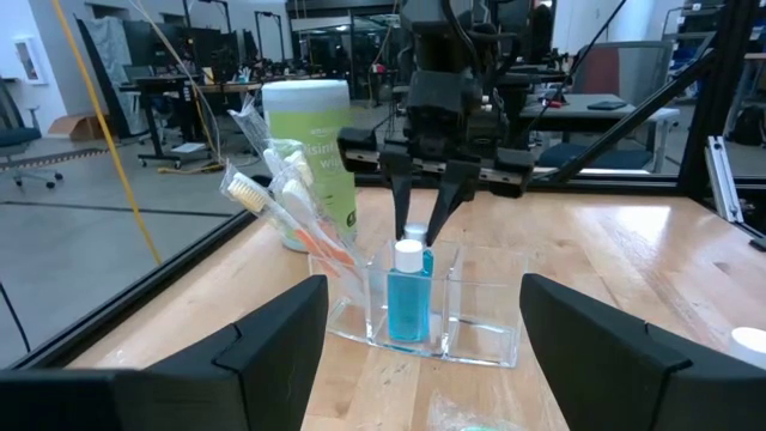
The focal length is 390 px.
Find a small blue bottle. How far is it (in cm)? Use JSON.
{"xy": [408, 275], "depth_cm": 30.9}
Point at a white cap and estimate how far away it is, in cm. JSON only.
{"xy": [408, 249], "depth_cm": 31.1}
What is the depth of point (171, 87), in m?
4.245
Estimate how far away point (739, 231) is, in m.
0.532
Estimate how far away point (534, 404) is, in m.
0.283
